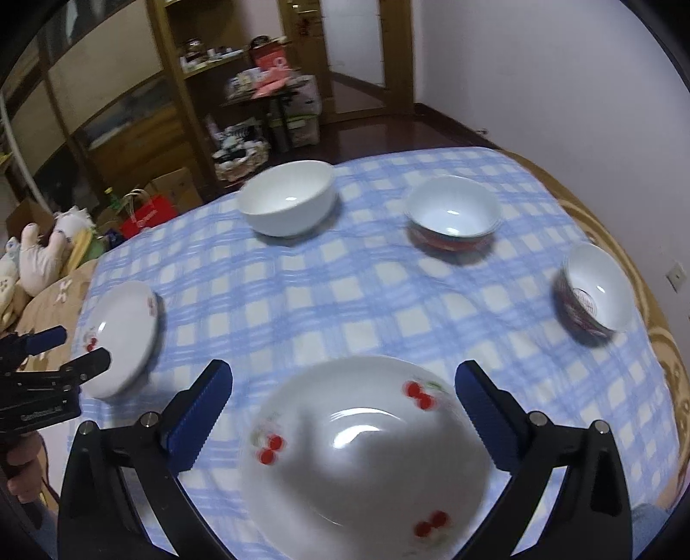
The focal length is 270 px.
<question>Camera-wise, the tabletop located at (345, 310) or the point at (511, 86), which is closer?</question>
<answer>tabletop located at (345, 310)</answer>
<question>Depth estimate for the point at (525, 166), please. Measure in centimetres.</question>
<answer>40.9</answer>
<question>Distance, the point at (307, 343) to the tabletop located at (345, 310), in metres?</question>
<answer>0.049</answer>
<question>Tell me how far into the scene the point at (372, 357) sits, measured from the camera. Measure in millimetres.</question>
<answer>197</answer>
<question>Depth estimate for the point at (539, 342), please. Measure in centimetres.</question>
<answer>20.6</answer>
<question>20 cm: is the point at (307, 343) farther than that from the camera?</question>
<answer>yes</answer>
